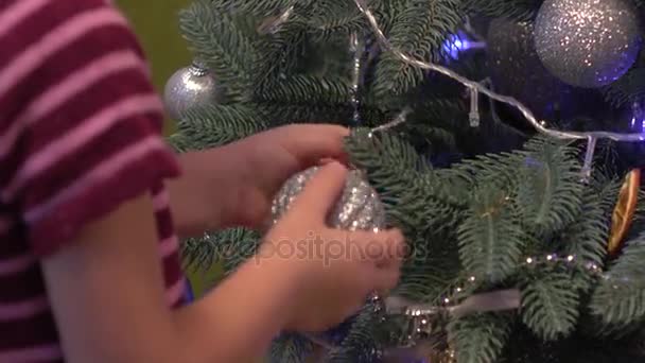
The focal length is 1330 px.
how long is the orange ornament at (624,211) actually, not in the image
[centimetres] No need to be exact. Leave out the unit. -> 6
